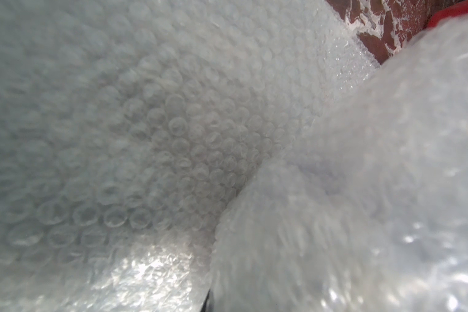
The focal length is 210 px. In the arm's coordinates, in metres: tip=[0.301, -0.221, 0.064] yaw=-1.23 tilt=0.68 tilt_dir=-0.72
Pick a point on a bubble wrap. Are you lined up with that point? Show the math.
Bubble wrap: pixel (134, 83)
Spot straight below the gripper: (206, 231)
Error right in the image ≈ -0.035 m
Error up in the image ≈ 0.080 m
Image right, in the arm's axes = (cos(yaw), sin(yaw)) = (cos(-1.23), sin(-1.23)) = (0.334, -0.942)
Image up, in the arm's axes = (-sin(yaw), cos(yaw)) = (0.942, 0.334)
Move = error right * image right + error up * image up = -0.035 * (0.334, -0.942) + 0.080 * (0.942, 0.334) = (0.064, 0.060) m
New position = tip + move = (0.301, -0.221) + (0.064, 0.060) = (0.365, -0.161) m
Distance to move = sqrt(0.064^2 + 0.060^2) = 0.088 m
Lined up (within 0.02 m)? 0.088 >= 0.02, so no
